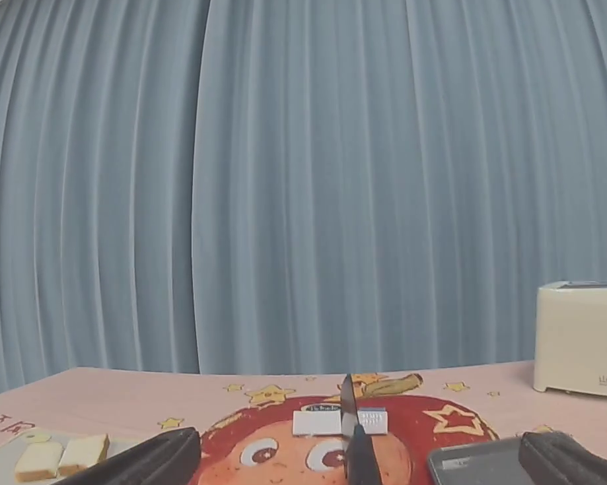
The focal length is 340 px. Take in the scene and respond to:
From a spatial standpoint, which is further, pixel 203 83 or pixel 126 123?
pixel 126 123

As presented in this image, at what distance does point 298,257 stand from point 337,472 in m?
0.881

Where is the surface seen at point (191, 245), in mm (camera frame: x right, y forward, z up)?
(-383, 1174, -7)

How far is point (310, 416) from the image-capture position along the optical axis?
0.390m

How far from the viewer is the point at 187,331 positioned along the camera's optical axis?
1207mm

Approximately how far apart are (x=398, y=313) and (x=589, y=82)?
3.716 feet

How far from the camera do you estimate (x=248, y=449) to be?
1.191 feet

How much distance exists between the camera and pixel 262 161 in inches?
47.32

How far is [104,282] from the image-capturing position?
132.5 centimetres

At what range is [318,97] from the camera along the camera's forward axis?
1171 mm

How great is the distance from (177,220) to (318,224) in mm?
512

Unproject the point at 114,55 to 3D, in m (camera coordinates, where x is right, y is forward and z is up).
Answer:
(-0.862, 1.371, 0.831)

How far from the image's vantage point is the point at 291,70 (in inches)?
47.63

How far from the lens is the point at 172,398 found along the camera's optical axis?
54.0 cm

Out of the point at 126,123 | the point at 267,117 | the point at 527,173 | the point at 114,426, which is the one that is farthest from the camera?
the point at 126,123

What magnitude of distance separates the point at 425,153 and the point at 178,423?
1008 millimetres

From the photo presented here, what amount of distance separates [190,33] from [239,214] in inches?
31.74

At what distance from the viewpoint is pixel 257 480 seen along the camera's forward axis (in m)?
0.297

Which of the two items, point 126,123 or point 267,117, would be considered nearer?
point 267,117

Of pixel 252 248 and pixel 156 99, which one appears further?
pixel 156 99

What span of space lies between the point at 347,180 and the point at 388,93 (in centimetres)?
34.4

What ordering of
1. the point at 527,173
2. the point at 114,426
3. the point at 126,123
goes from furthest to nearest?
the point at 126,123 → the point at 527,173 → the point at 114,426

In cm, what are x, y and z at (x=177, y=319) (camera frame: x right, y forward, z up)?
(-45.6, 119.8, -26.7)
